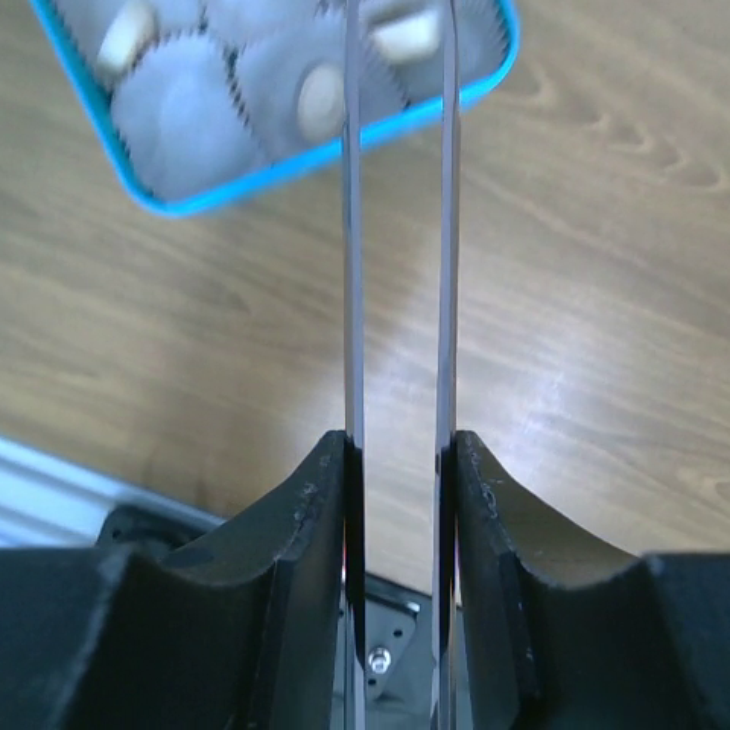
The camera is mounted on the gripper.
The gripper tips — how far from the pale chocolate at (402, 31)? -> 8.7 inches, roughly.
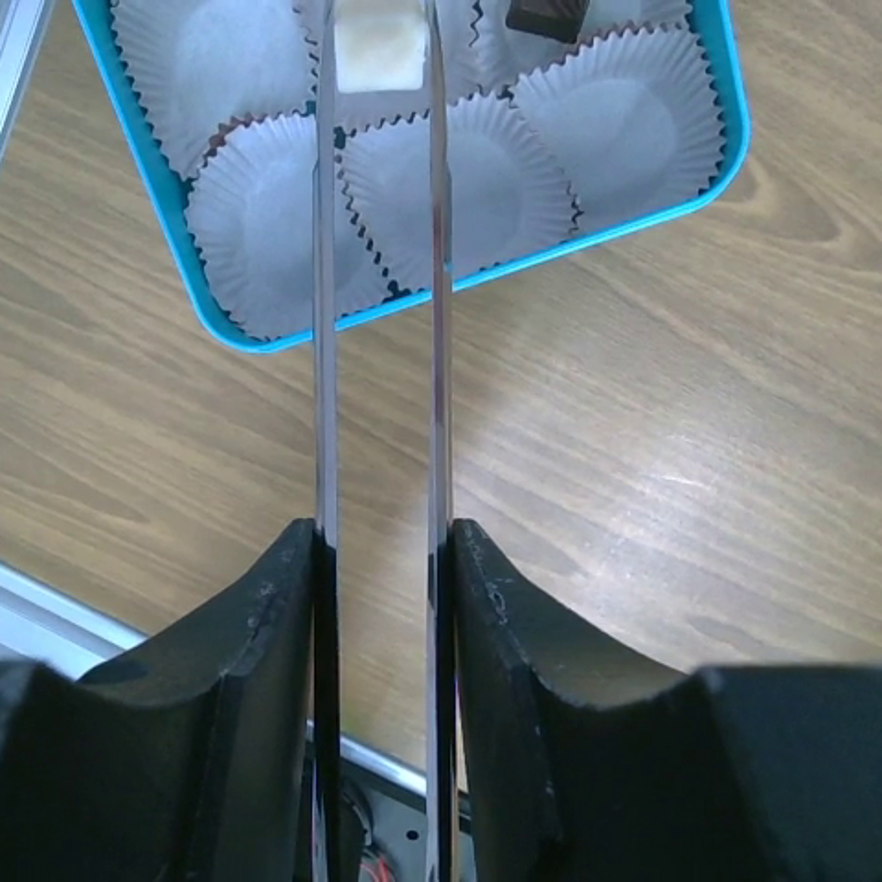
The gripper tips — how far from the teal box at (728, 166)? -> 6.5 inches, roughly.
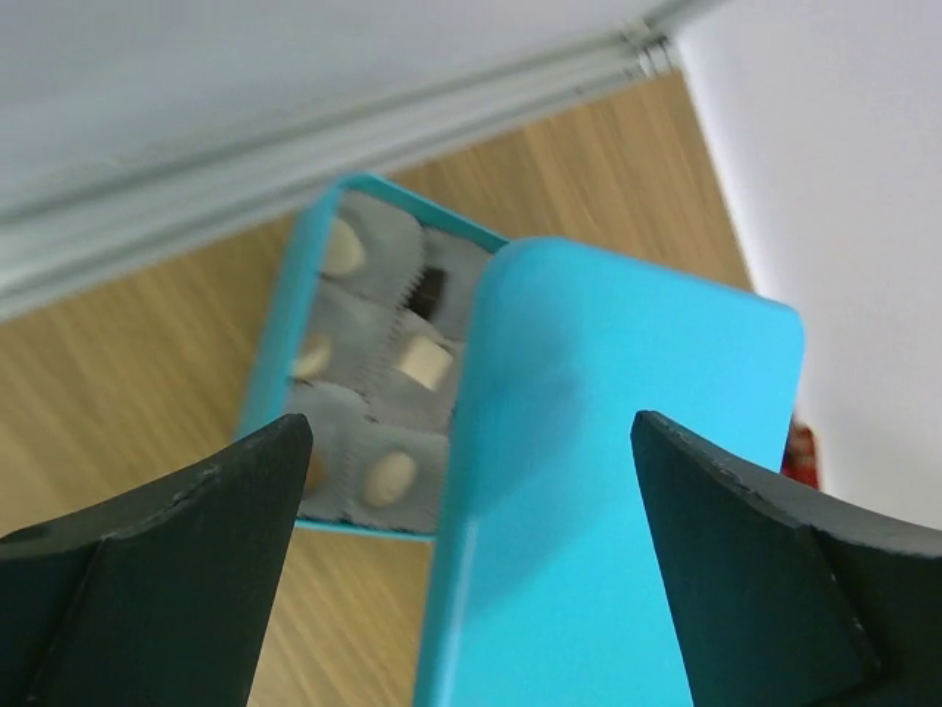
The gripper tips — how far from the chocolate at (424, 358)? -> 7.8 inches, roughly.
